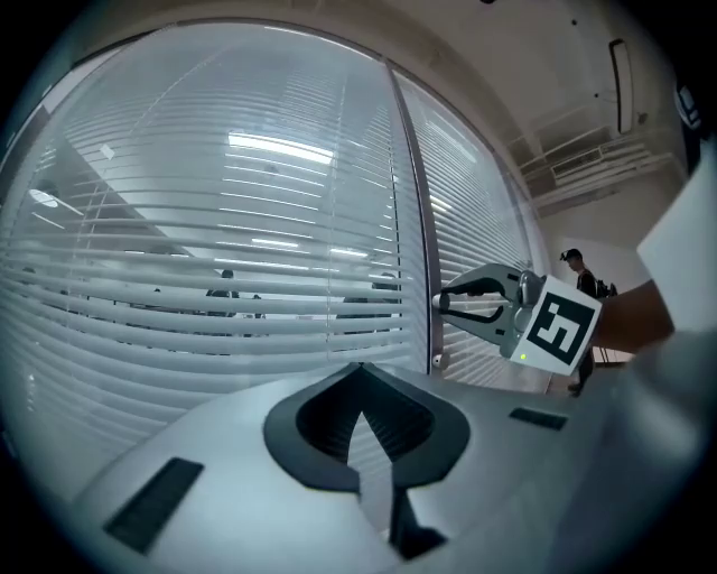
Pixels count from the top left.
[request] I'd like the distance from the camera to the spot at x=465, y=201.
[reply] 40.3 cm
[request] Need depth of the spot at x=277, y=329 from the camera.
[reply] 17.2 cm
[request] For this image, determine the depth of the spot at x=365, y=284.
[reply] 23.2 cm
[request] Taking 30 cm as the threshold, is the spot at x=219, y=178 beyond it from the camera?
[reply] no
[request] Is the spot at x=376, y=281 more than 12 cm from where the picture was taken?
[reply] yes
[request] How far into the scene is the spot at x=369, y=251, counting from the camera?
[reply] 24.1 cm
